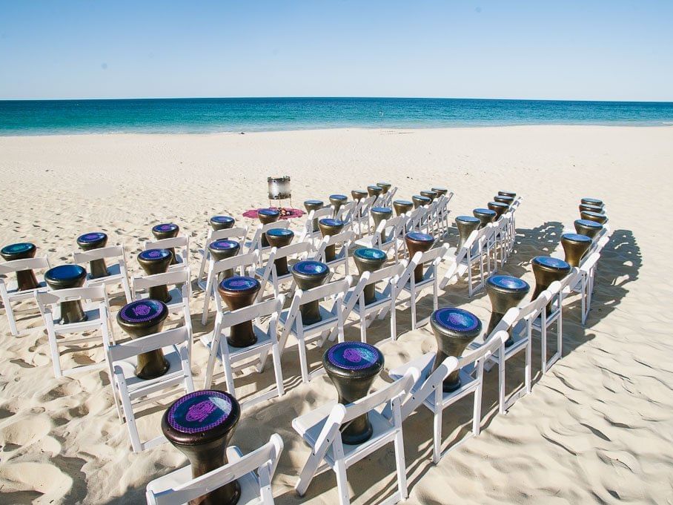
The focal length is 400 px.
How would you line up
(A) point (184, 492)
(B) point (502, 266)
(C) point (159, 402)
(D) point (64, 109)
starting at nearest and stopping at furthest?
(A) point (184, 492), (C) point (159, 402), (B) point (502, 266), (D) point (64, 109)

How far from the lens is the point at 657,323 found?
3686 mm

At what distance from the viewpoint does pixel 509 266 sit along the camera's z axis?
17.1 ft

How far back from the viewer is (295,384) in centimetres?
292

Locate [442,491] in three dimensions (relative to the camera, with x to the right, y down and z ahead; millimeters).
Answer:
(553, 1250, 2074)

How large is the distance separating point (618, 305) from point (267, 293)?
3749mm

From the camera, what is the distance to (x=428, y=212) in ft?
19.5

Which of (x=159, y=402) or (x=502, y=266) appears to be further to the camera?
(x=502, y=266)

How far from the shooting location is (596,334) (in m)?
3.53

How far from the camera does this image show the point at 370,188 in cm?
692

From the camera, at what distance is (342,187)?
10187mm

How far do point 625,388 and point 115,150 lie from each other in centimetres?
1916

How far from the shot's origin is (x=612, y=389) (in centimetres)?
281

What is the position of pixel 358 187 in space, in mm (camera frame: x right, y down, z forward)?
(565, -1687, 10232)

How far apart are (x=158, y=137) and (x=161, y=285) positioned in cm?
2220

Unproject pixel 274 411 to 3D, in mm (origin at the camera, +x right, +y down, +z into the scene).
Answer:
(-413, 1059, 2648)

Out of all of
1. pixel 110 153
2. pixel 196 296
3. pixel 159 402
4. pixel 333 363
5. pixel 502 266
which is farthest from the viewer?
pixel 110 153

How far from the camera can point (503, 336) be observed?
228cm

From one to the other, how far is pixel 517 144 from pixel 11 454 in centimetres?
1965

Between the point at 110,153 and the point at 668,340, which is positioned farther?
the point at 110,153

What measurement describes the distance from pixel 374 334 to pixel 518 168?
414 inches

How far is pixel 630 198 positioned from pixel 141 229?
9.94m
